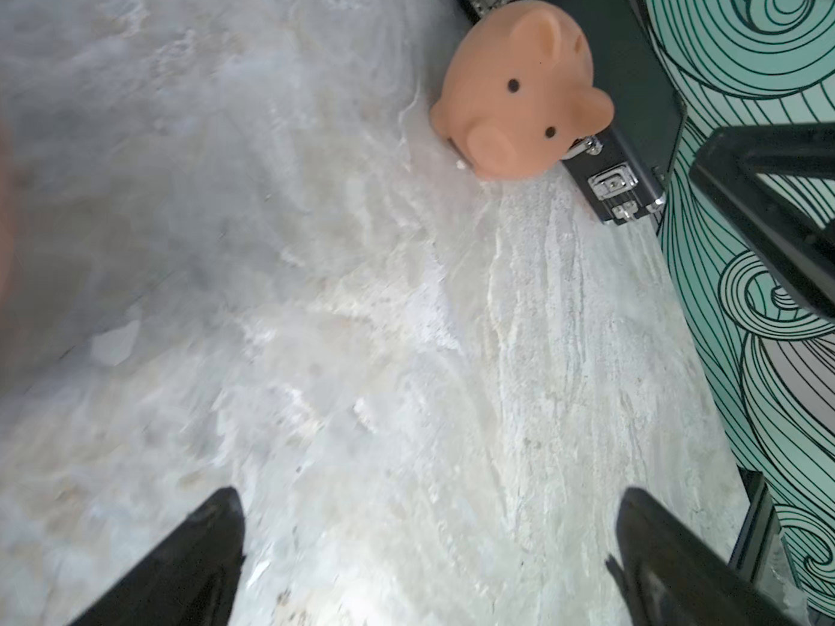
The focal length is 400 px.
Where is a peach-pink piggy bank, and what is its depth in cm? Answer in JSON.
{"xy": [518, 104], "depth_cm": 25.4}
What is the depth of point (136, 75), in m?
0.199
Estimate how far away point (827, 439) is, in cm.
50.2
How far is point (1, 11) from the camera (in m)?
0.174
